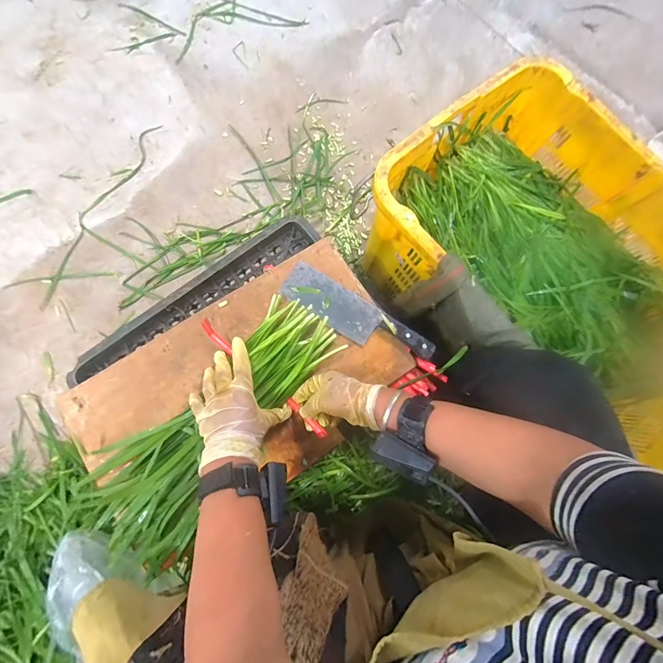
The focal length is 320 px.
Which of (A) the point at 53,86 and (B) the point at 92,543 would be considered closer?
(B) the point at 92,543

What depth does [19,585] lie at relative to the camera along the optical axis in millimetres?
617

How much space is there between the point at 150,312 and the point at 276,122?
785 millimetres

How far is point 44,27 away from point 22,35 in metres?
0.071

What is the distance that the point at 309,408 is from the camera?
1.521 feet

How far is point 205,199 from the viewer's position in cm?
93.0

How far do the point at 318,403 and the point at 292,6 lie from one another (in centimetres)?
145.8

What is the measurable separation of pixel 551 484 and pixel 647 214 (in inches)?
28.71

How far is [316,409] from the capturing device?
0.457m

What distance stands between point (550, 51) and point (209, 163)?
1.372 metres

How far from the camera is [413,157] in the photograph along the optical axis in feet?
1.959

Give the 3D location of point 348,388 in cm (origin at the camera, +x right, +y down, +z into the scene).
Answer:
(2.3, 7.9, 44.4)

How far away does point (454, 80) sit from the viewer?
3.870 ft

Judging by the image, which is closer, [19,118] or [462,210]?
[462,210]

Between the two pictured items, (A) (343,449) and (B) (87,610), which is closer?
(B) (87,610)

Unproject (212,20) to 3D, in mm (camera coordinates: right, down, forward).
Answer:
(-405, -1058, 1101)

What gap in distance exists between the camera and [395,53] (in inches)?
44.86

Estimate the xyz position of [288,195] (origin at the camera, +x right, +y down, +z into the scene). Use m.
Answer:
(-0.128, -0.400, 0.951)

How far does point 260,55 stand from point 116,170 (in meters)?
0.612

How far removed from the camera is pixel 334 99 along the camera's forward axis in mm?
1061

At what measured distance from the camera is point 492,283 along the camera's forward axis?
2.169ft

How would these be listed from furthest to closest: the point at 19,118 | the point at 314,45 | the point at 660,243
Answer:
the point at 314,45 > the point at 19,118 > the point at 660,243

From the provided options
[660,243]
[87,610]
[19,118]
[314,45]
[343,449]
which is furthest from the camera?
[314,45]
